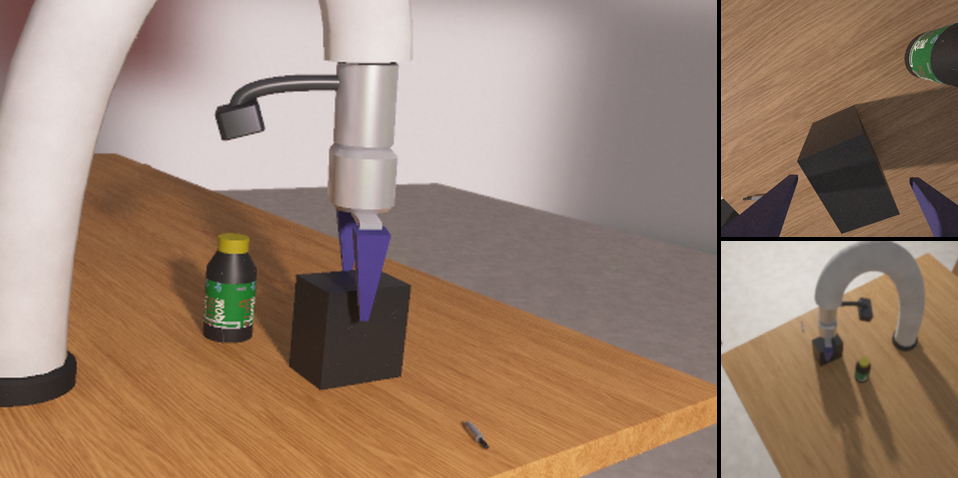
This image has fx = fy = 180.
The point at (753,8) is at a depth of 18.2 centimetres.
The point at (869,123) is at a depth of 22.3 centimetres.
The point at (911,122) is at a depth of 22.3 centimetres.
